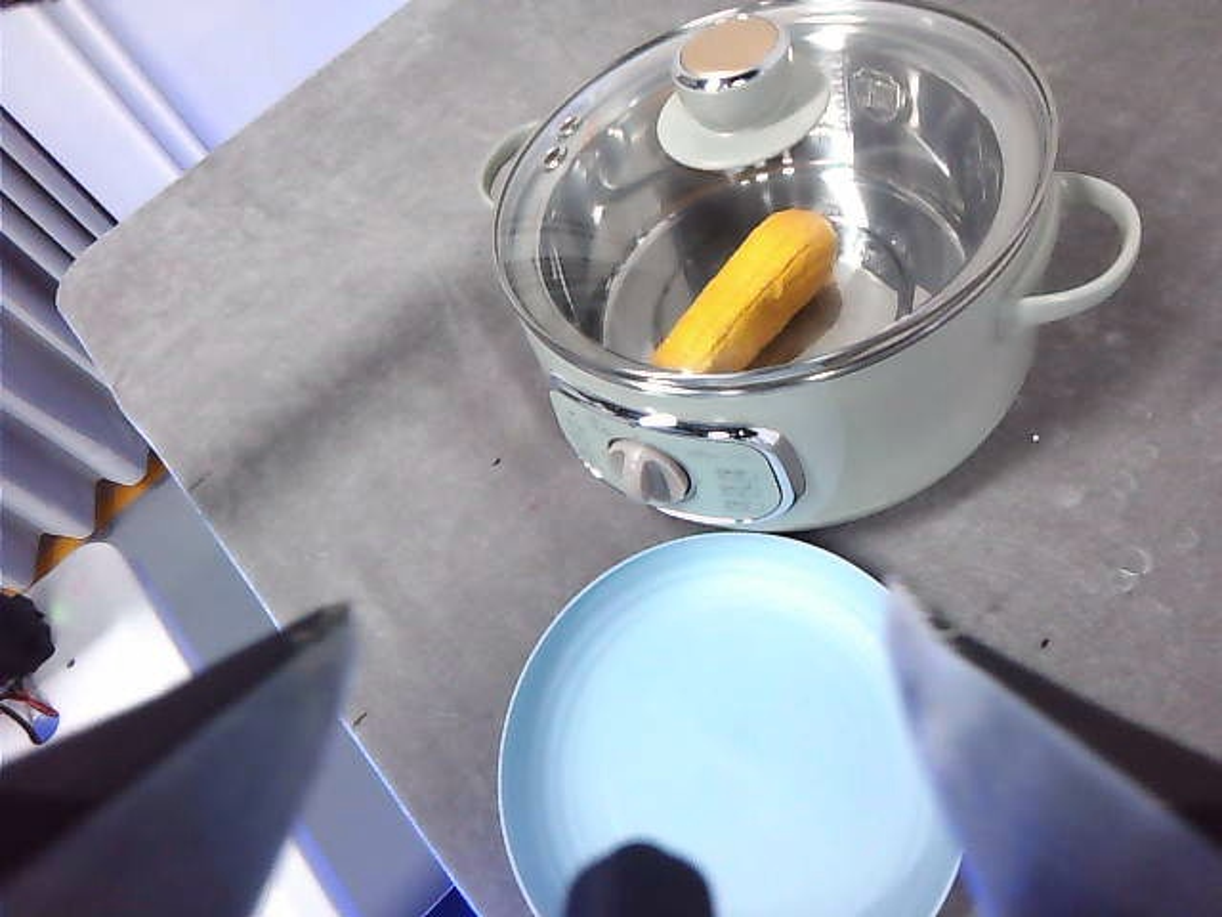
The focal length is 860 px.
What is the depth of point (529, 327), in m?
0.372
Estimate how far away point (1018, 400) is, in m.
0.433
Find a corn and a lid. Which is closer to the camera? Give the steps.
Corn: pixel (747, 291), depth ~ 40.6 cm
Lid: pixel (776, 191), depth ~ 47.3 cm
Depths: 40.6 < 47.3
Answer: corn
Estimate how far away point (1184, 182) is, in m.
0.471
